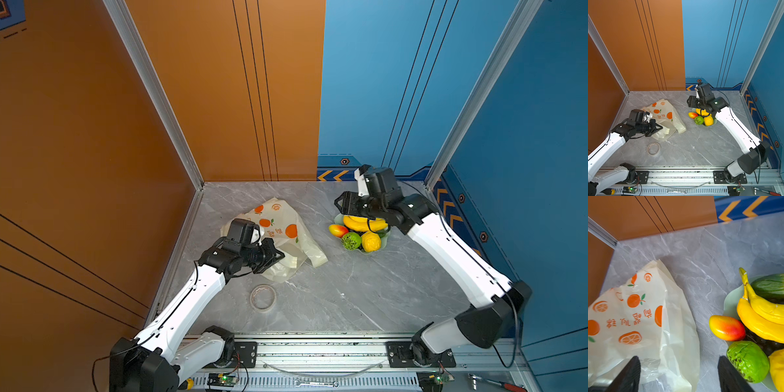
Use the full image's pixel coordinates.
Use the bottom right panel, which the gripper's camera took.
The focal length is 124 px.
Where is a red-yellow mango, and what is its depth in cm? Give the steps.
Position in the image: (727, 327)
Edge pixels: (709, 326), (745, 331)
Span in the image = √((745 - 709)² + (331 - 326)²) = 36 px
Real span ≈ 7.8 cm
Depth = focal length · real span / span in the image = 124 · 7.8 / 36 = 26.9 cm
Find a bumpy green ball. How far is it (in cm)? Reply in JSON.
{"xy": [748, 361], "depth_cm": 22.1}
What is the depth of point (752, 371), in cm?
21.6
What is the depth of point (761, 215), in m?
0.431
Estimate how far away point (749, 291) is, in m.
0.267
